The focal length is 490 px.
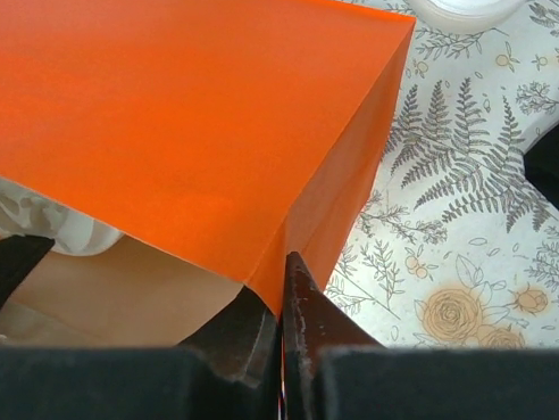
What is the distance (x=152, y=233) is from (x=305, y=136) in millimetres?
63

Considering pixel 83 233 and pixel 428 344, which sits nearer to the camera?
pixel 83 233

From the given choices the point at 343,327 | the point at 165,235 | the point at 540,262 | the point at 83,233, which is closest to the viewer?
the point at 343,327

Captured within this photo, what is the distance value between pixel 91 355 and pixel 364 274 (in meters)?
0.350

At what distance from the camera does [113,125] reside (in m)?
0.146

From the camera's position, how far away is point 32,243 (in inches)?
8.39

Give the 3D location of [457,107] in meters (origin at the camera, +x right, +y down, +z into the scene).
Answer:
(0.131, -0.075, 0.357)

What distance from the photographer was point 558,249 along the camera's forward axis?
34.5 centimetres

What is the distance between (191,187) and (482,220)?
0.935ft

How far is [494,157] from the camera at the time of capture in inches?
13.88

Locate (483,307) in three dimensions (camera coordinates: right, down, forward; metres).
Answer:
(0.148, 0.071, 0.356)

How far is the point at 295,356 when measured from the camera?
7.3cm

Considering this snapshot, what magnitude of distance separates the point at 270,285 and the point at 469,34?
1.039ft

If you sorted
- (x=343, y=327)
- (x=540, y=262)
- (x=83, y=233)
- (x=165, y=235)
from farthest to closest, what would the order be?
1. (x=540, y=262)
2. (x=83, y=233)
3. (x=165, y=235)
4. (x=343, y=327)

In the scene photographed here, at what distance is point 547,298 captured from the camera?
34.7 cm

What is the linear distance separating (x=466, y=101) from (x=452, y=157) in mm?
42

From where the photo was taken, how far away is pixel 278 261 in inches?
4.77

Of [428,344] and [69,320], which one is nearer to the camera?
[69,320]

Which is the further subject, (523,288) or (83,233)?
(523,288)

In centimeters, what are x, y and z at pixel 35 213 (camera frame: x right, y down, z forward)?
(-11.0, 0.1, 22.3)

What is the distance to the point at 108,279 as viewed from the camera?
0.247 meters

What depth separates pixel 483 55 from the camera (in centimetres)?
35.3
